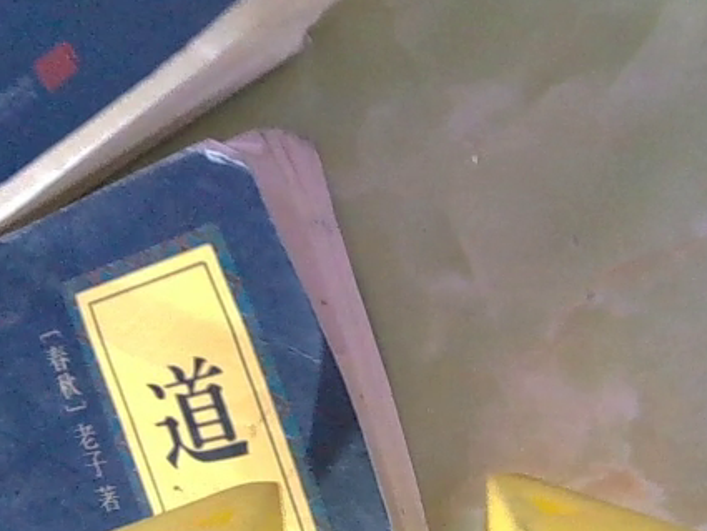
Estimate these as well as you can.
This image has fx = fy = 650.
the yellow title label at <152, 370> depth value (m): 0.103
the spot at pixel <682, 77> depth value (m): 0.088
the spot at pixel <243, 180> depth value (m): 0.092
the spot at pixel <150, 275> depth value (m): 0.100
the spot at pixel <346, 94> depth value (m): 0.102
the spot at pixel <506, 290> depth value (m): 0.099
